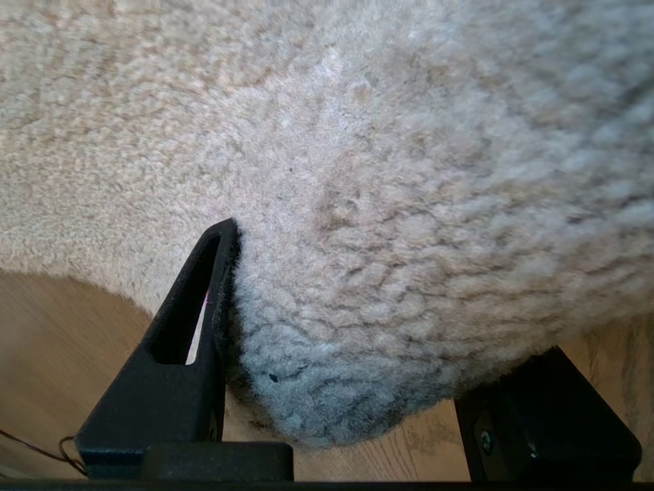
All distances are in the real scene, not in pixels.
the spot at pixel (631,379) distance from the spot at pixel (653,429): 3 centimetres
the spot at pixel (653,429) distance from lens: 20 centimetres
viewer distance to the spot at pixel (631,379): 18 centimetres
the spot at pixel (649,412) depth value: 19 centimetres
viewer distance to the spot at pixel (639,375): 18 centimetres
